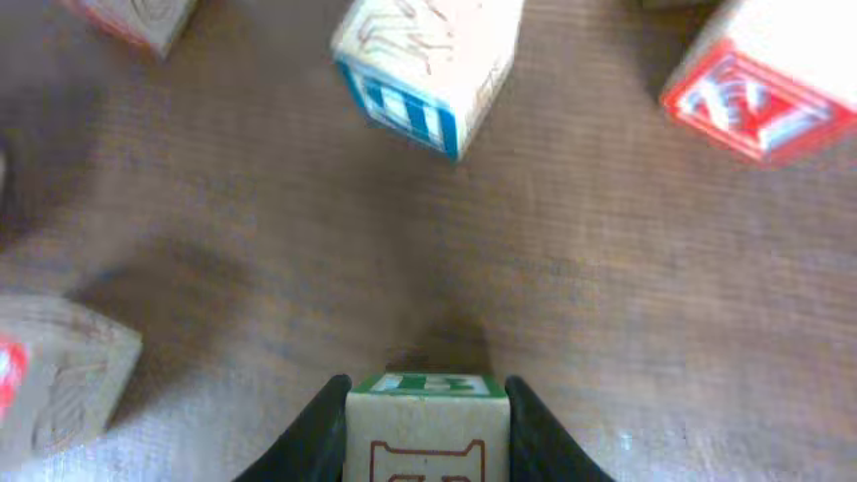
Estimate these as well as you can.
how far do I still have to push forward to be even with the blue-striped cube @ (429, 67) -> 2.0 cm
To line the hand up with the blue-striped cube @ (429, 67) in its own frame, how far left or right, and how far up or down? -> 0.1 cm right, then 6.6 cm up
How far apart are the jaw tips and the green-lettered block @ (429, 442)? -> 1.9 cm
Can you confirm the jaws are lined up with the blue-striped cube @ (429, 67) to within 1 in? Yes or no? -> No
